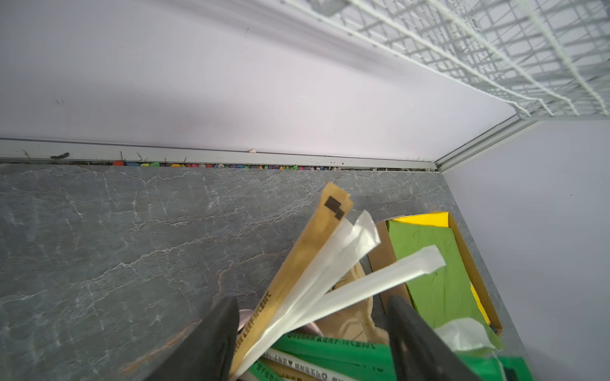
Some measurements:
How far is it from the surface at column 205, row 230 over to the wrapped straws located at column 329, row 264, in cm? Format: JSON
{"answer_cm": 20.4}

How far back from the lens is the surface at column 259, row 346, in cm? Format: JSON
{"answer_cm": 14.9}

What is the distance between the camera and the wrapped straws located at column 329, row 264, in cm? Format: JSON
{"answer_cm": 11.4}

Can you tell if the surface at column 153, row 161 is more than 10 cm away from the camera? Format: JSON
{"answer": true}

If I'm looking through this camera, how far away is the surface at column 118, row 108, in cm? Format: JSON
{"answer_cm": 22.9}

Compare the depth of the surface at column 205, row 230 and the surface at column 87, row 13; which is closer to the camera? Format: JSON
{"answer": "surface at column 87, row 13"}

